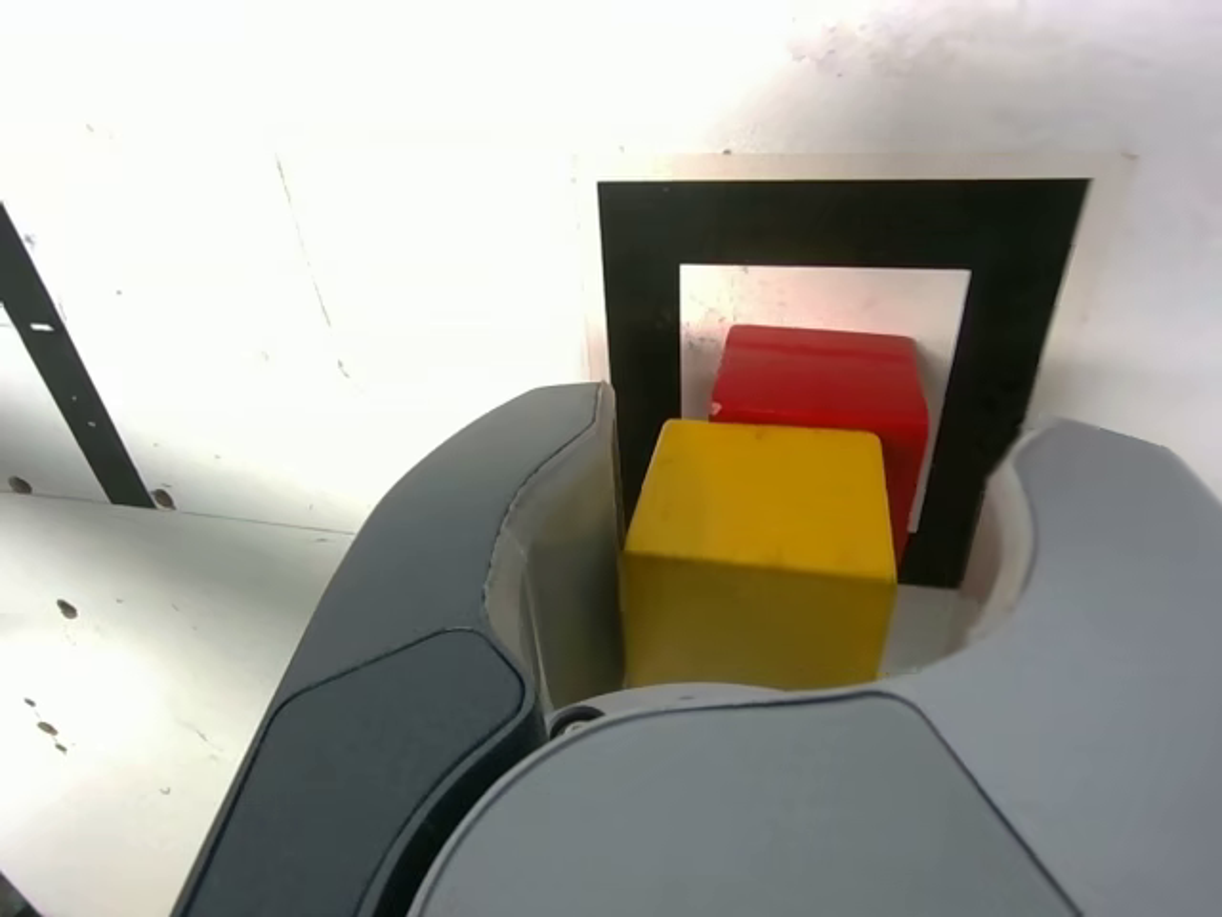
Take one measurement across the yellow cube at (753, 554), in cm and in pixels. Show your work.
Real size ≈ 3.9 cm
Endpoints: (626, 552), (893, 558)
Size in pixels = √((893 − 626)² + (558 − 552)²) = 267 px
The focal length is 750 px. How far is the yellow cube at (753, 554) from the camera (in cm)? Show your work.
Depth = focal length × real size / size in pixels = 750 × 3.9 / 267 = 11.0 cm
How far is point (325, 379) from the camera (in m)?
0.211
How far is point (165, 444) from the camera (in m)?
0.242
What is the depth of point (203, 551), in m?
0.268
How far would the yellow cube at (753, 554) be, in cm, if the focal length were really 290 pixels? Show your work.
Depth = focal length × real size / size in pixels = 290 × 3.9 / 267 = 4.2 cm
